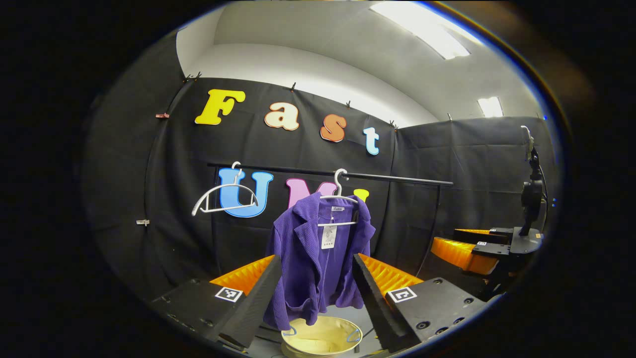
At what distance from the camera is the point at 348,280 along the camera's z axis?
484 millimetres

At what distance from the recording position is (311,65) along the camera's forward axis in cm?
128.5

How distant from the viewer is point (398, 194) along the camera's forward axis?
1.122 meters

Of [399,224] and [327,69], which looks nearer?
[399,224]

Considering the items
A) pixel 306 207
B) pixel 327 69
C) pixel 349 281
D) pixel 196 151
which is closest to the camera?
pixel 306 207

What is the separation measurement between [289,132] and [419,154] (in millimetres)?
924

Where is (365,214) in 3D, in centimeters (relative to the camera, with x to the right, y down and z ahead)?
(16.2, 12.4, 50.3)

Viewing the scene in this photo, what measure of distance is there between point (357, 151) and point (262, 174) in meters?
0.686

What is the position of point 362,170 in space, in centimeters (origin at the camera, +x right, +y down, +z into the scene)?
(33.2, -9.5, 111.8)

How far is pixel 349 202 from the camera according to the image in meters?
0.528

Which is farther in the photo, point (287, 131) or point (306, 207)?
point (287, 131)

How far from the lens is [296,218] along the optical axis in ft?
1.252

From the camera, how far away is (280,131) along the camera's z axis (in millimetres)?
918

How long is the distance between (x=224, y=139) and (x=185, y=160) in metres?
0.283

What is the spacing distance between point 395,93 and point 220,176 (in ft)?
7.363

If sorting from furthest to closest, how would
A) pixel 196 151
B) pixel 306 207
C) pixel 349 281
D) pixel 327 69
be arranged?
pixel 327 69 > pixel 196 151 > pixel 349 281 > pixel 306 207

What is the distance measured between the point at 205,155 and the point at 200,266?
0.806 metres

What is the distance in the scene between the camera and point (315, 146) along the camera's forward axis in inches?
39.57

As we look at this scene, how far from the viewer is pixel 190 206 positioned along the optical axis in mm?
691

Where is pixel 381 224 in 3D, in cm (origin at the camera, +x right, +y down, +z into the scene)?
(51.6, 38.5, 114.7)

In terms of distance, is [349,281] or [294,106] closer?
[349,281]

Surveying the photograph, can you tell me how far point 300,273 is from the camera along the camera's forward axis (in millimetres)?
366

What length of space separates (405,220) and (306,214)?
965 mm
